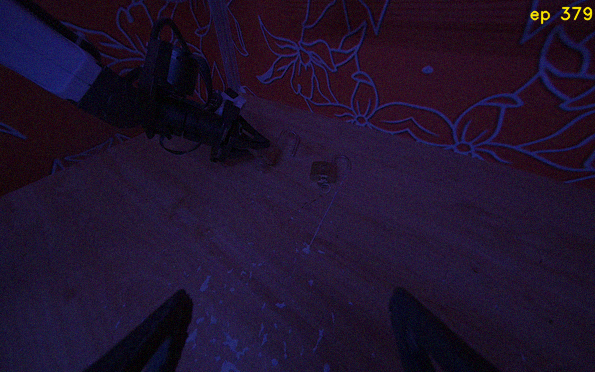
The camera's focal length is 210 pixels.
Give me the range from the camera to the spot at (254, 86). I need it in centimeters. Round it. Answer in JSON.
{"result_cm": 76}
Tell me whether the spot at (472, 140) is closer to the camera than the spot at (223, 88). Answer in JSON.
{"result": true}
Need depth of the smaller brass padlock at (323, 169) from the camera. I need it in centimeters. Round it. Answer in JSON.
{"result_cm": 40}
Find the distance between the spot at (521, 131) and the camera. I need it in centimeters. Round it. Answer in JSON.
{"result_cm": 38}
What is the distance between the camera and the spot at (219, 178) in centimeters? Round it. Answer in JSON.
{"result_cm": 42}
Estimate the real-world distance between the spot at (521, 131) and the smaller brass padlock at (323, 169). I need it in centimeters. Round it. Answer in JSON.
{"result_cm": 37}
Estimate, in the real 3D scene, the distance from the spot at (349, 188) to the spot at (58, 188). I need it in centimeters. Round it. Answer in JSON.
{"result_cm": 59}
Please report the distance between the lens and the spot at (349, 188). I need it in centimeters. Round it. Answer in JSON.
{"result_cm": 38}
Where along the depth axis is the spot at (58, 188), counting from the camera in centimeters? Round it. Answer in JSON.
{"result_cm": 43}
